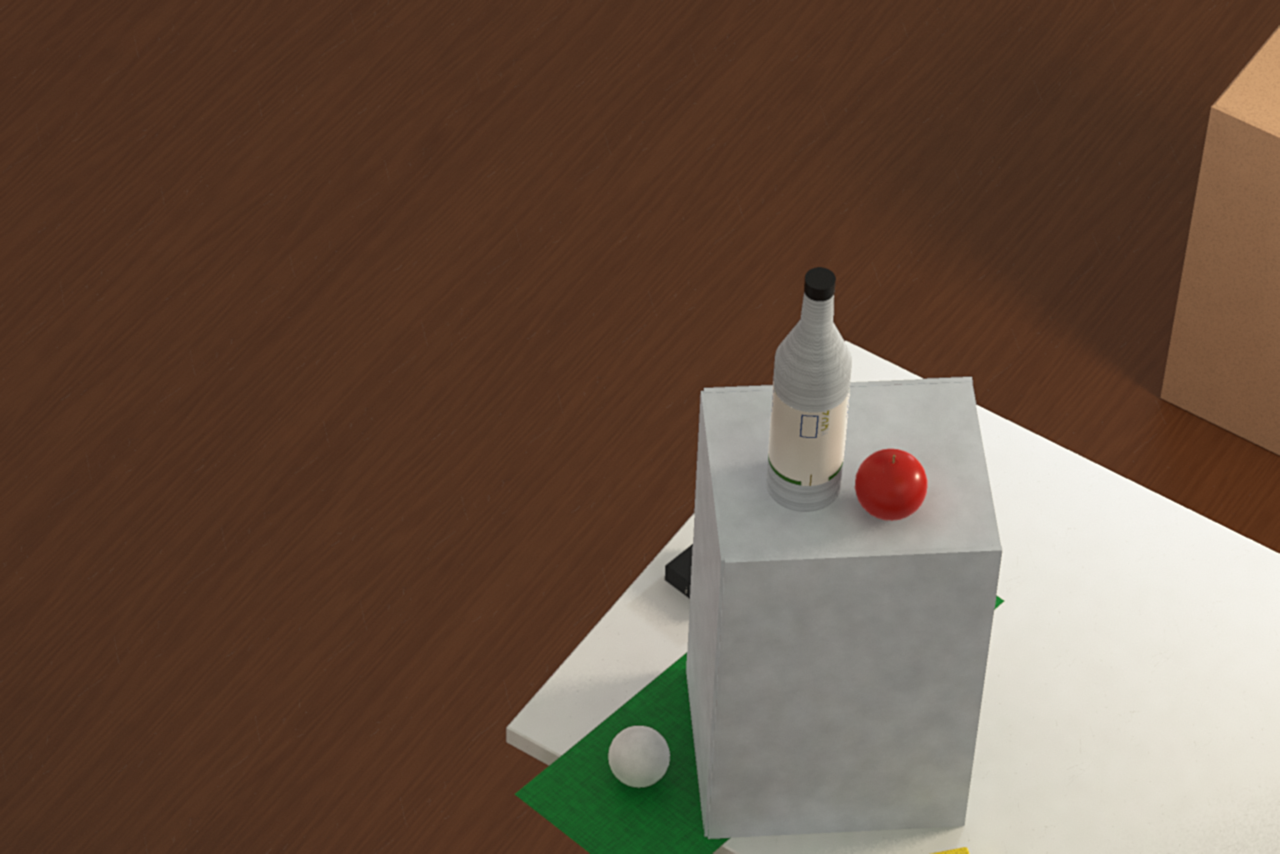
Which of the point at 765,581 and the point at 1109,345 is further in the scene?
the point at 1109,345

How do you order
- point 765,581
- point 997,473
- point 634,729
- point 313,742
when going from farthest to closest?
point 313,742, point 997,473, point 634,729, point 765,581

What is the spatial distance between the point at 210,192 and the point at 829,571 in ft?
7.839

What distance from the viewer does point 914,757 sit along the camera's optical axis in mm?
4440

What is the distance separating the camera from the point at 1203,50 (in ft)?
21.787

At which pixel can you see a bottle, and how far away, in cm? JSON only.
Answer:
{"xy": [810, 404], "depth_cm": 410.1}

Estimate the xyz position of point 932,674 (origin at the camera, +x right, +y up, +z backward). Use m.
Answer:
(0.303, -0.257, -4.336)

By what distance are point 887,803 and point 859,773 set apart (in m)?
0.066

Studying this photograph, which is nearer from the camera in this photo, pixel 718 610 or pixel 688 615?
pixel 718 610

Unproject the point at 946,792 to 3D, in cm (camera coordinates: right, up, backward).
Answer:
(32.9, -39.3, -449.1)

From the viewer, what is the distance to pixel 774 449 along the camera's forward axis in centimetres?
418.1

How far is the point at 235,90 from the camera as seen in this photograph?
652.5 centimetres

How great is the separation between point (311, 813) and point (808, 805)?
4.185 feet

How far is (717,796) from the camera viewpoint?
446.4cm

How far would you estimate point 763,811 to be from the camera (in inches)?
176.81

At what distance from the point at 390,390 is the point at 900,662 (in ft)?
6.321

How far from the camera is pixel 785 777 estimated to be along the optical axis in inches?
175.14

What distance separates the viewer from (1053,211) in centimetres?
639.2
